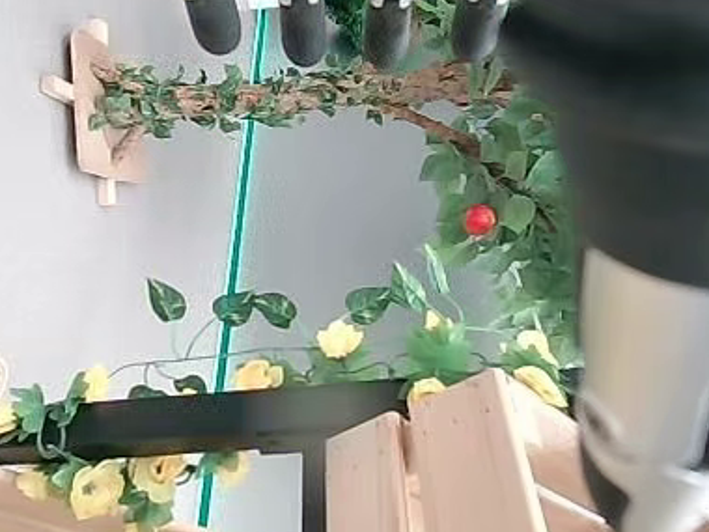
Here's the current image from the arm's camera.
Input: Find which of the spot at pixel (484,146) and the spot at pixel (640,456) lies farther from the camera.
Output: the spot at pixel (484,146)
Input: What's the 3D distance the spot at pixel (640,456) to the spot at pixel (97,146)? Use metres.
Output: 1.591 m
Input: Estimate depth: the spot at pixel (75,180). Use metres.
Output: 1.423 m
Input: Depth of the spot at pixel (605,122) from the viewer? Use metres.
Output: 0.058 m
